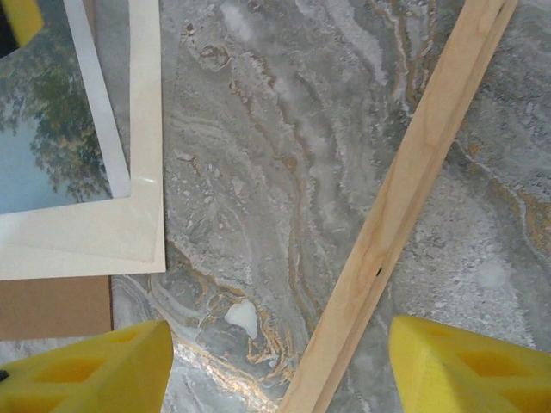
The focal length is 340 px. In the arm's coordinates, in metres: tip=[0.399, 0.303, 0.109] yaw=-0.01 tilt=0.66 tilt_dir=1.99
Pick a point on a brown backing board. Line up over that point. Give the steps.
Brown backing board: at (52, 307)
Where the gripper would land: (327, 301)
Offset right in the picture: about -0.197 m
Offset up in the picture: about -0.010 m
Picture right, in the arm's axes = (cos(yaw), sin(yaw)) = (cos(-0.01), sin(-0.01)) = (1.000, -0.010)
Picture up, in the arm's axes = (-sin(yaw), cos(yaw)) = (0.010, 1.000)
Move = offset right * picture right + offset up * picture up = -0.197 * (1.000, -0.010) + (-0.010) * (0.010, 1.000) = (-0.197, -0.008) m
Target = tip + move = (0.399, 0.303) + (-0.197, -0.008) = (0.202, 0.295) m
Length of the move = sqrt((-0.197)^2 + (-0.008)^2) = 0.197 m
Lined up to begin with (within 0.02 m)? 0.197 >= 0.02, so no
